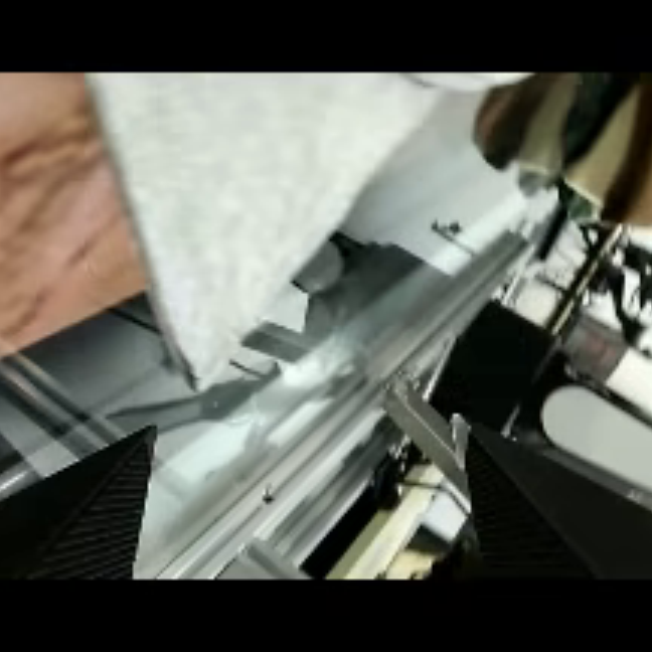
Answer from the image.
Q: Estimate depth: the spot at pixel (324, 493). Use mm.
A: Somewhere near 538 mm.
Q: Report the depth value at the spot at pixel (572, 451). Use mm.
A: Roughly 589 mm from the viewpoint.
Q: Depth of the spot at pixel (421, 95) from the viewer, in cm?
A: 30.2 cm or so.
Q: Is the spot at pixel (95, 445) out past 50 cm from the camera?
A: nope
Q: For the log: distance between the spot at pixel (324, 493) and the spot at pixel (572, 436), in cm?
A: Estimated: 20.9 cm.
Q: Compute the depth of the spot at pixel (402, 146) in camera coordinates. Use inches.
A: I'd estimate 12.4 in.
